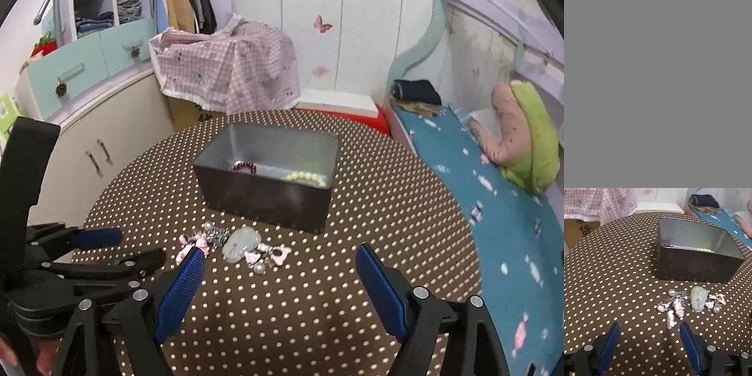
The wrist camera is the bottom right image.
How far into the scene is the round polka-dot table near 620,279, counting from the camera? Reply in plain English. Relative to the camera, the round polka-dot table near 620,279 sits at a depth of 8.0 in.
Find the distance between the round polka-dot table near 620,279 and the pale green jade pendant near 698,297. Reply in plain English. Measured point to point, the round polka-dot table near 620,279 and the pale green jade pendant near 698,297 are 5.2 in apart.
How much distance lies between the metal tin near 696,267 and the surface at 719,353, point to point? Reply in plain English. Measured point to point, the metal tin near 696,267 and the surface at 719,353 are 5.5 in apart.
